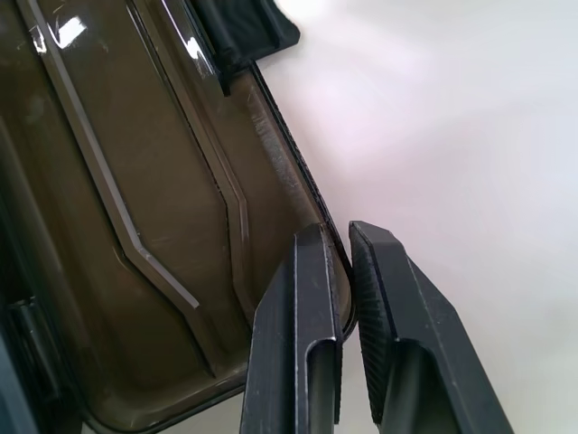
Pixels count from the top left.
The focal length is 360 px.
What's the camera depth reading for the surface at (290, 236) (inches)? No need to be exact.

4

How far does the surface at (23, 165) lie from the point of view of this shot (inches)? No need to be exact.

4

Is the separation between the surface at (211, 41) and the camera under 3.2in? Yes or no?

no

What distance separates the surface at (290, 236) from the surface at (14, 164) (inches)? No need to be exact.

3

How far into the scene is the surface at (158, 33), counting from the camera (inches)? No need to be exact.

4

What depth does the camera see the surface at (14, 195) at (inches)? No need to be exact.

4

Could you check if the surface at (14, 164) is closer to the camera than 2in? Yes or no?

no

